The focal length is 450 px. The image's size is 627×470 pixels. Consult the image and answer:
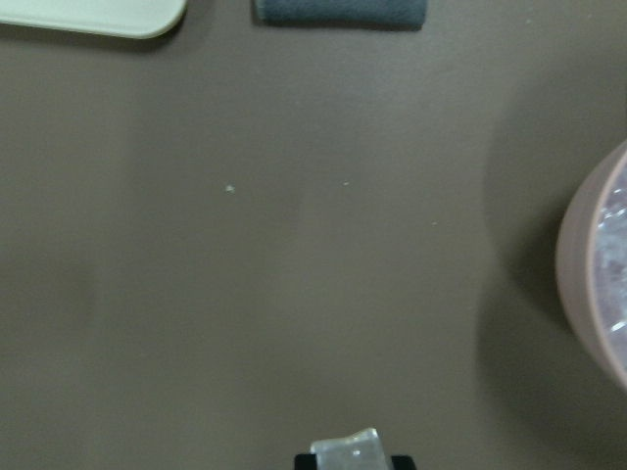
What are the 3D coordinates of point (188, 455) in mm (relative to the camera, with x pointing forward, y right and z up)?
(326, -91, -160)

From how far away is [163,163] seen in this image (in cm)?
32.7

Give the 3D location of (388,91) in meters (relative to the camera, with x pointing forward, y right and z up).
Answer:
(0.326, 0.053, 0.102)

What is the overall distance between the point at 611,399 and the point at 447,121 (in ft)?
0.76

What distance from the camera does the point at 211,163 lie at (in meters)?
0.33

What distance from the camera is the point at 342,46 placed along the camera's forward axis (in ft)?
1.07

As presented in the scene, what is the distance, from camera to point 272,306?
0.33m

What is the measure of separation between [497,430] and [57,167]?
0.37 meters

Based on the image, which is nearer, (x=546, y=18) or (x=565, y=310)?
(x=565, y=310)

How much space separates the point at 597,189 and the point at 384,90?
0.499 ft

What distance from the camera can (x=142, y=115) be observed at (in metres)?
0.33

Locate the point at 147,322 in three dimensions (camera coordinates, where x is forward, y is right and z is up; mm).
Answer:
(327, -121, -64)

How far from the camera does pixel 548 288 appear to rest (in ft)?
1.06

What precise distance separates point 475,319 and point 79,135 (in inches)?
12.39

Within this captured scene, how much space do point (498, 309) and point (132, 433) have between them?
27.7 centimetres

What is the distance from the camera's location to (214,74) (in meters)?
0.33

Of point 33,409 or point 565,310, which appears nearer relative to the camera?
point 565,310

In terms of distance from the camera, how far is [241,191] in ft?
1.07

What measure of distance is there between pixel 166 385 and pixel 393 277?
7.13 inches

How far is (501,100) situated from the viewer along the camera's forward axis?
32.5cm

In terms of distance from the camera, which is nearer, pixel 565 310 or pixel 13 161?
pixel 565 310
